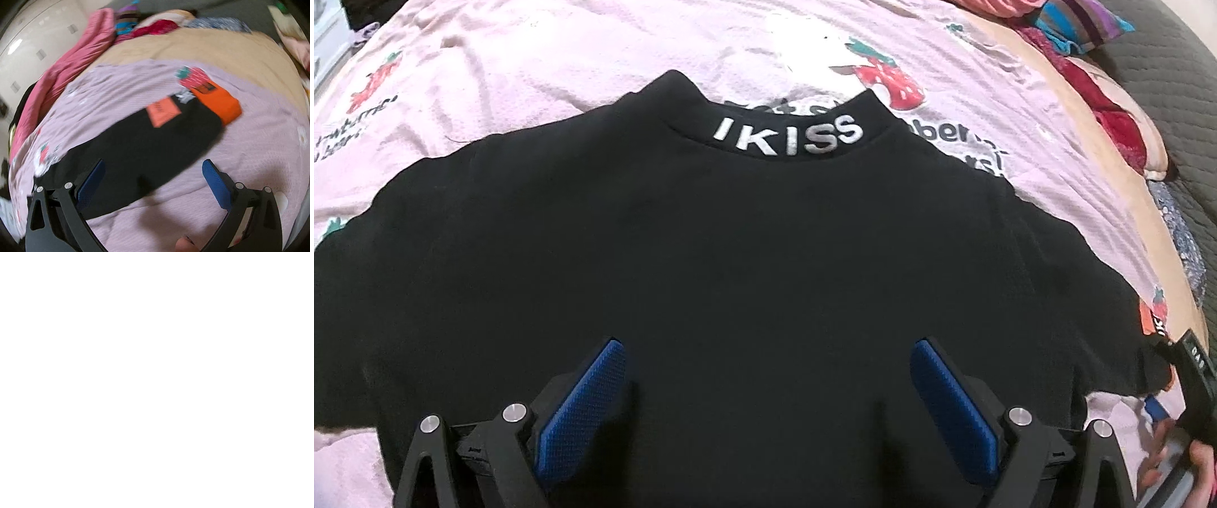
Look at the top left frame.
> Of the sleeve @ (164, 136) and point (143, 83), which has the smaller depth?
The sleeve @ (164, 136), it seems.
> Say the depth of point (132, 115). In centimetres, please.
About 19.3 cm.
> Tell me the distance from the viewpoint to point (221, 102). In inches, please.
Roughly 5.2 in from the viewpoint.
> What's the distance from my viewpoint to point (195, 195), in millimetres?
99 mm from the camera.
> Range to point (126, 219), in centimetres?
Roughly 10.6 cm.
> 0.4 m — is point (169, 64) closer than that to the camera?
yep
